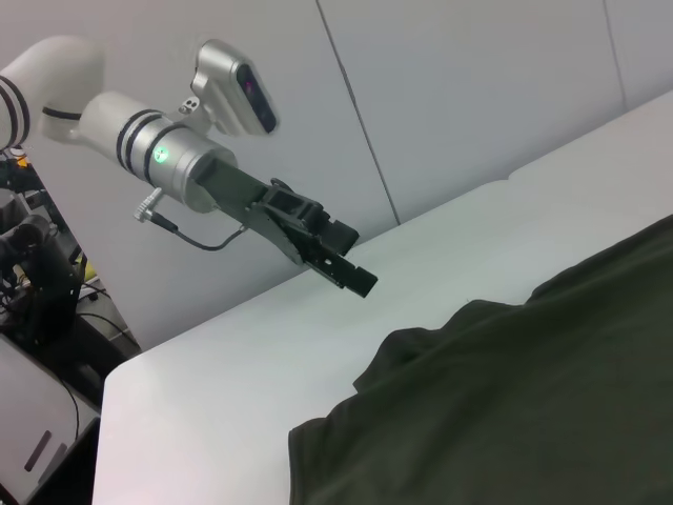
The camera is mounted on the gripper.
Q: For this photo, is the bunched sleeve at (421, 352) or the spot at pixel (274, 24) closer to the camera?
A: the bunched sleeve at (421, 352)
Q: Calculate the distance from the bunched sleeve at (421, 352) to the spot at pixel (181, 236). Answer in mm. Roughly is fine.
A: 367 millimetres
Q: Tell me the distance from the camera to the spot at pixel (525, 74). Answer in mm. Roughly is fine.
A: 891 millimetres
